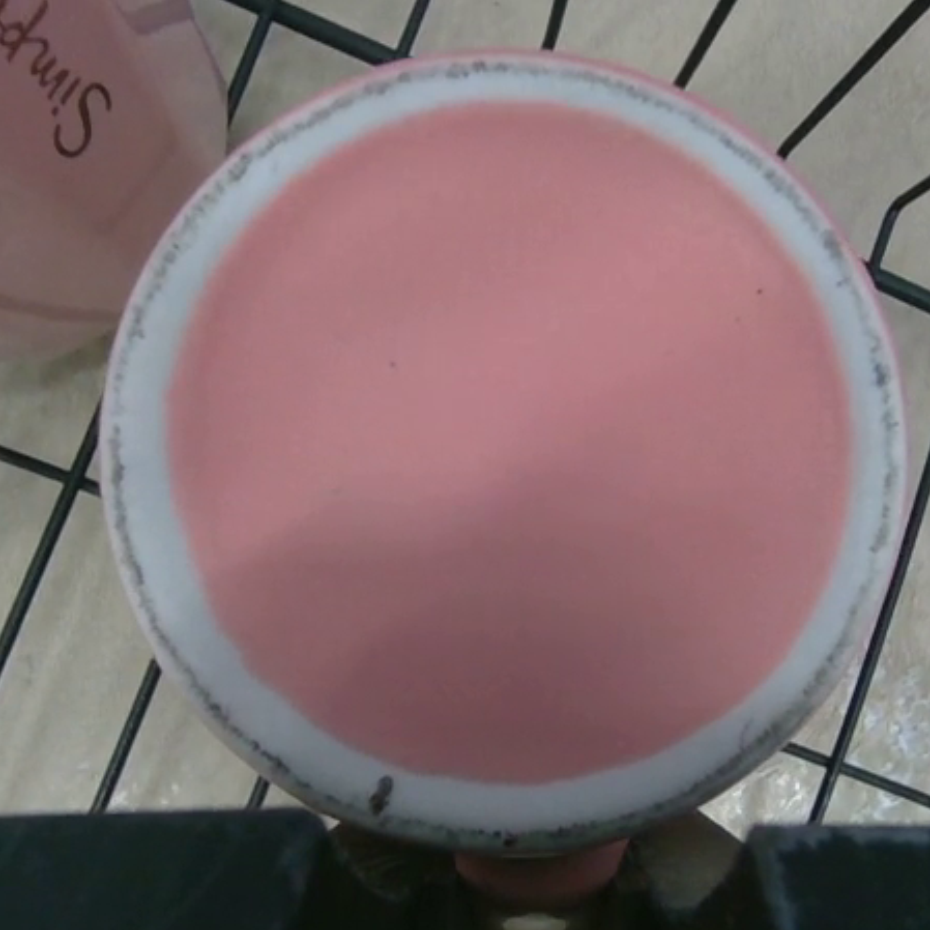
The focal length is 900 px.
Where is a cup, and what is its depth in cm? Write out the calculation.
Pixel: (506, 442)
Opposite edges: (243, 145), (762, 758)
Size in the image = sqrt((762 - 243)**2 + (758 - 145)**2) = 803 px
Actual size ~ 7.2 cm
Depth = focal length * actual size / size in the image = 900 * 7.2 / 803 = 8.1 cm
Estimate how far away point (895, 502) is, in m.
0.082
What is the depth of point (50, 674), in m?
0.181
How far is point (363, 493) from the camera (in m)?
0.077
